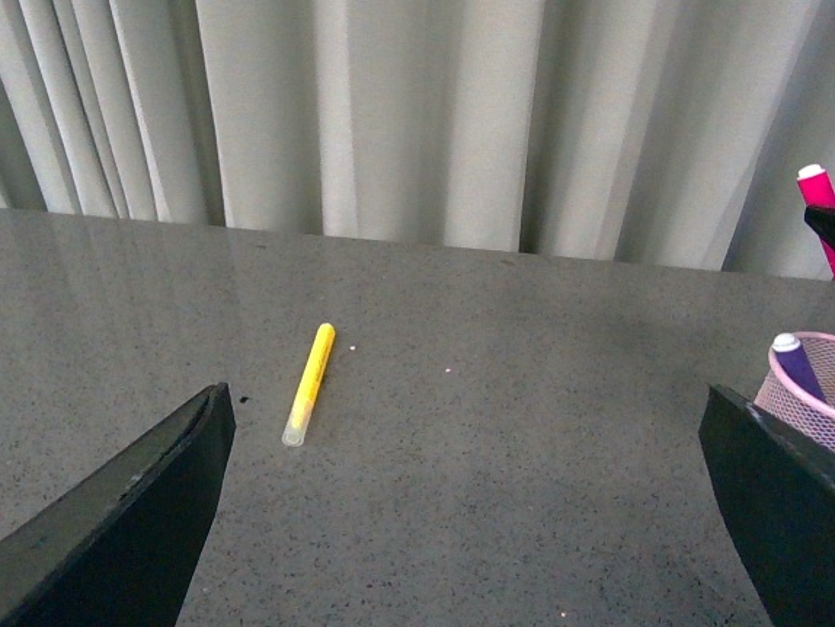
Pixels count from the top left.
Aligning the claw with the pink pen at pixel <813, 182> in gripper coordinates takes 0.211m to the right and 0.038m down.
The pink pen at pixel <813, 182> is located 0.308m from the end effector's fingertips.
